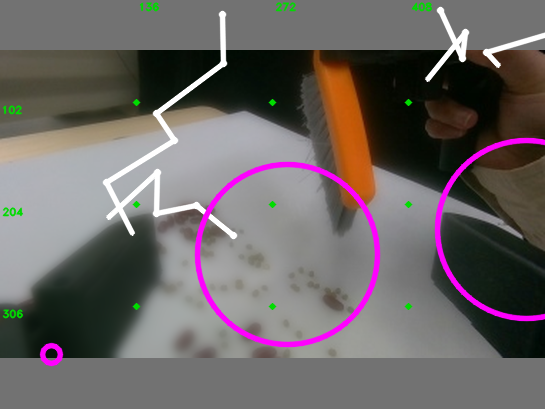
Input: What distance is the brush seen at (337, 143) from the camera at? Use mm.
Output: Roughly 206 millimeters.
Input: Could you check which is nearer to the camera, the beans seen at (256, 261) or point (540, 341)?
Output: Point (540, 341).
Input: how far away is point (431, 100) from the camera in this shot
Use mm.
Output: Roughly 217 millimeters.
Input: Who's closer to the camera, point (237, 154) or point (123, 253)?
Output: Point (123, 253).
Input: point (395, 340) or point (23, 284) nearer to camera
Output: Point (23, 284).
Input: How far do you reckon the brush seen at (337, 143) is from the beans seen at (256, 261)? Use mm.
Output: Roughly 127 millimeters.
